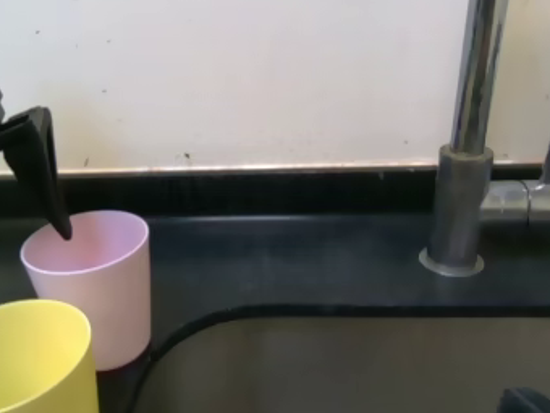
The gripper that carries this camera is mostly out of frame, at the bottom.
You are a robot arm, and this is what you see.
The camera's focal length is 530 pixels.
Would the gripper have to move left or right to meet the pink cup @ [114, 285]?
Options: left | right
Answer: left
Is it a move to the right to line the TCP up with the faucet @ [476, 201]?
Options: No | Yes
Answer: Yes
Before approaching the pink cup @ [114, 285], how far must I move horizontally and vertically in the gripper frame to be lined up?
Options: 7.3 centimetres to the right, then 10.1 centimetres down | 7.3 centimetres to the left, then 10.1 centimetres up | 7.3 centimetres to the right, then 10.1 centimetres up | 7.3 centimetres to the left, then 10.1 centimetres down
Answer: 7.3 centimetres to the left, then 10.1 centimetres down
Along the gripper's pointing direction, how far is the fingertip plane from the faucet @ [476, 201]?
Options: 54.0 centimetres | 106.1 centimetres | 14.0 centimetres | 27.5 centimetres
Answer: 27.5 centimetres
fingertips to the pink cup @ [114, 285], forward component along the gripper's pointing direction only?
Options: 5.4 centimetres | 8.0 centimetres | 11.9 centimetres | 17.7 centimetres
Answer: 17.7 centimetres
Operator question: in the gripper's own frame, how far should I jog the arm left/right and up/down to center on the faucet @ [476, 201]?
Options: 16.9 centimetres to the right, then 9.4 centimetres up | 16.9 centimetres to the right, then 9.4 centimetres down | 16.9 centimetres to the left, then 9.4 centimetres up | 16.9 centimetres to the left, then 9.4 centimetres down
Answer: 16.9 centimetres to the right, then 9.4 centimetres down
